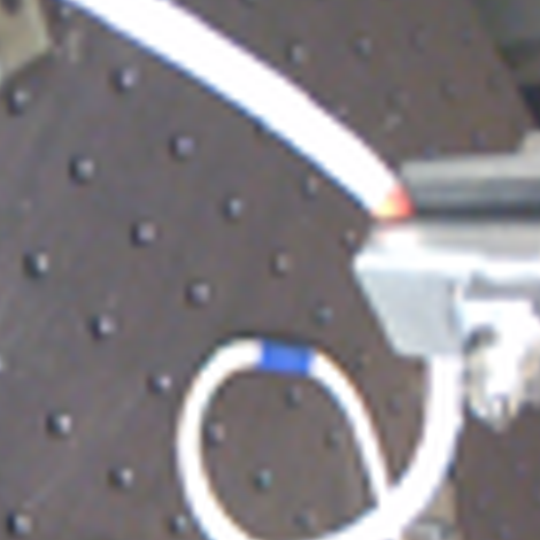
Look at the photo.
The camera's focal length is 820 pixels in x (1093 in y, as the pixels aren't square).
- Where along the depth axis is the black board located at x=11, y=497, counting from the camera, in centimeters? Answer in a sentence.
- The depth at the black board located at x=11, y=497 is 22.0 cm.
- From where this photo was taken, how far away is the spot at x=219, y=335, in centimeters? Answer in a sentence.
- In this image, the depth of the spot at x=219, y=335 is roughly 26.6 cm.
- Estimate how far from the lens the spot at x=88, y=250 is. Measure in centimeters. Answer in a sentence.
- The spot at x=88, y=250 is at a depth of 23.5 cm.
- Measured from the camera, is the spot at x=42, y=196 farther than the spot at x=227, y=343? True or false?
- false
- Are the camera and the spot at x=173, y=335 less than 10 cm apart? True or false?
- false
